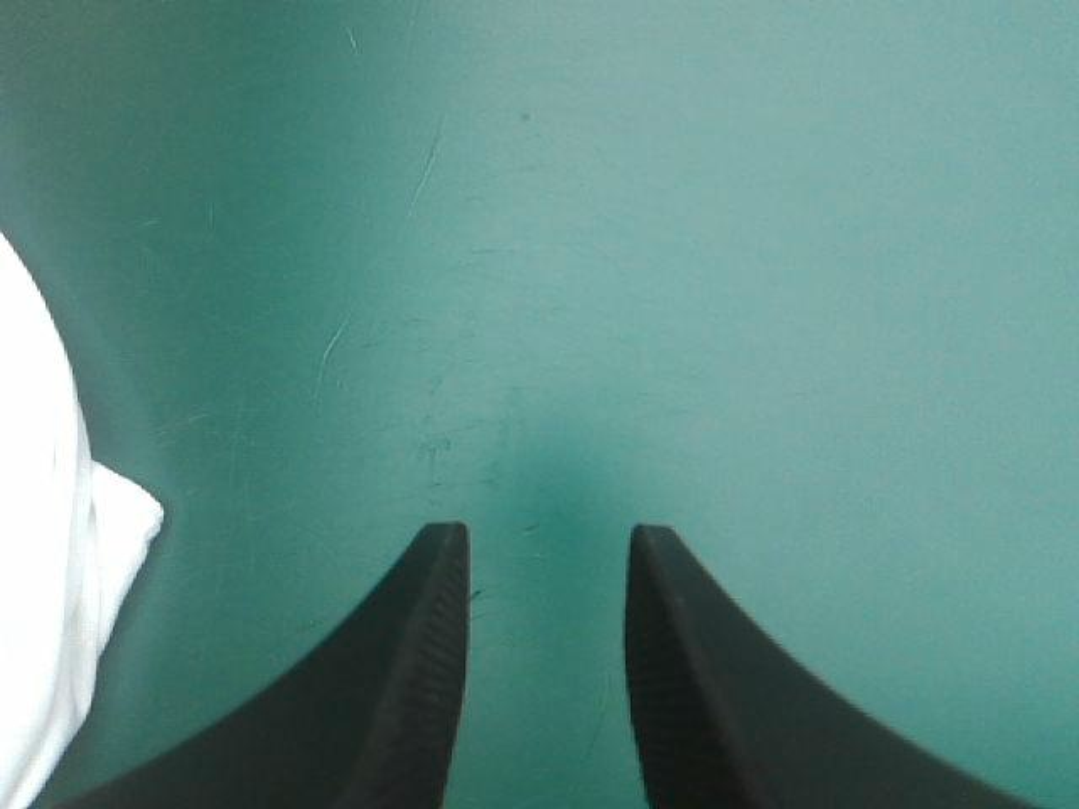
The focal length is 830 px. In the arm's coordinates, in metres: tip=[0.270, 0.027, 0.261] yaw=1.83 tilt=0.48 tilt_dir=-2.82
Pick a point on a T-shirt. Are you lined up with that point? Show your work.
T-shirt: pixel (41, 573)
Where the gripper would land: (553, 512)
Error right in the picture: about -0.184 m
Error up in the picture: about -0.025 m
Picture right, in the arm's axes = (cos(yaw), sin(yaw)) = (cos(1.83), sin(1.83)) = (-0.256, 0.967)
Picture up, in the arm's axes = (-sin(yaw), cos(yaw)) = (-0.967, -0.256)
Move = error right * picture right + error up * picture up = -0.184 * (-0.256, 0.967) + (-0.025) * (-0.967, -0.256) = (0.071, -0.172) m
New position = tip + move = (0.270, 0.027) + (0.071, -0.172) = (0.341, -0.145) m
Length of the move = sqrt(0.071^2 + (-0.172)^2) = 0.186 m
Lined up (within 0.02 m)? 0.186 >= 0.02, so no
